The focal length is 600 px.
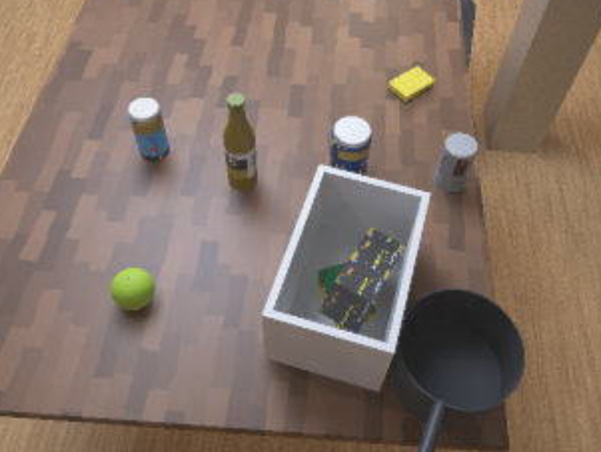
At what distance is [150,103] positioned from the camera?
1.181 metres

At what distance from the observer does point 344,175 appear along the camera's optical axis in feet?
3.429

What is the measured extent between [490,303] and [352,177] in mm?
313

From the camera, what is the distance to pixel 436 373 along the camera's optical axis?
1.026m

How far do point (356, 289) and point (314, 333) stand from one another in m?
0.093

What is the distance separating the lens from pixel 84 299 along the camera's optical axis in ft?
3.599

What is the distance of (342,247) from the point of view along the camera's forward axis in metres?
1.161

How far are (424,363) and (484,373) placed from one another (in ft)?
0.339

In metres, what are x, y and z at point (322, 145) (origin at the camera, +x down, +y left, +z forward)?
(-0.176, -0.050, 1.305)

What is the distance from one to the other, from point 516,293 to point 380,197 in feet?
3.931

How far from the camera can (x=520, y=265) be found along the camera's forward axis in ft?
6.937

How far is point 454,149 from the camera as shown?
1.146 m

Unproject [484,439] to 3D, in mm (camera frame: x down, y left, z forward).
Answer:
(342, -298, 971)

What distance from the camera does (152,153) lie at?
4.070ft

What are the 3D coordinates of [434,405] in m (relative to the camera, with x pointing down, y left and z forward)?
(0.263, -0.199, 0.890)

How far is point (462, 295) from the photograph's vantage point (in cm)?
99.9
